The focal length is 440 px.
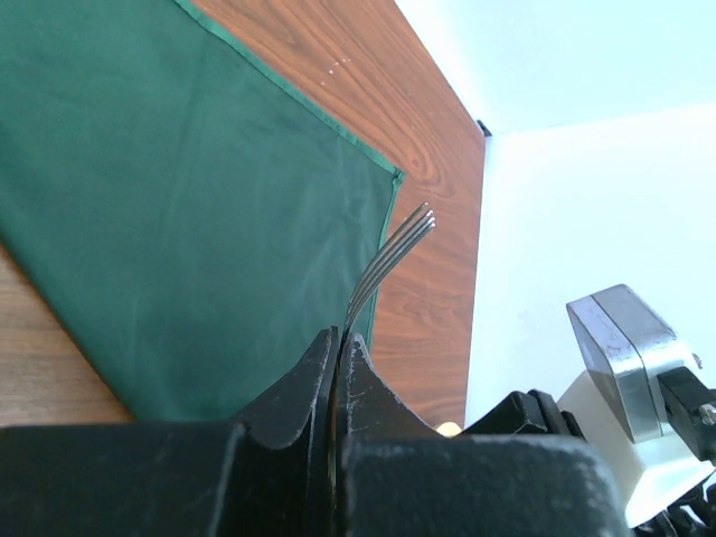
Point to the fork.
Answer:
[386,260]

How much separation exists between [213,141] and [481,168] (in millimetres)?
561

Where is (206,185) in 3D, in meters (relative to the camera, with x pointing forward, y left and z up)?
(0.273, 0.100, 0.055)

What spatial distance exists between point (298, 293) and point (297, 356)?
5.0 centimetres

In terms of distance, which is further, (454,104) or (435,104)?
(454,104)

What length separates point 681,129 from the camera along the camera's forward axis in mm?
653

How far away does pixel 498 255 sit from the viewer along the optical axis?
767mm

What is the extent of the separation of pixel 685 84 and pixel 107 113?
0.71 meters

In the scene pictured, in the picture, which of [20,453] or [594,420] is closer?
[20,453]

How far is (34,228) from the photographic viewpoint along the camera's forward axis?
19.4 centimetres

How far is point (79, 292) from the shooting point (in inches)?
8.25

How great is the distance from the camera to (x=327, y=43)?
0.38m

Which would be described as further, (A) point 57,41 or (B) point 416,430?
(A) point 57,41

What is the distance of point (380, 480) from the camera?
3.1 centimetres

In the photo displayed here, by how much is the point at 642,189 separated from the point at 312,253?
0.57 m

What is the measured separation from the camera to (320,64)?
0.37m

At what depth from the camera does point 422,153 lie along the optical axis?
54.2cm

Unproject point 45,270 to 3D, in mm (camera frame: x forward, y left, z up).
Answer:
(197, 146, 1)
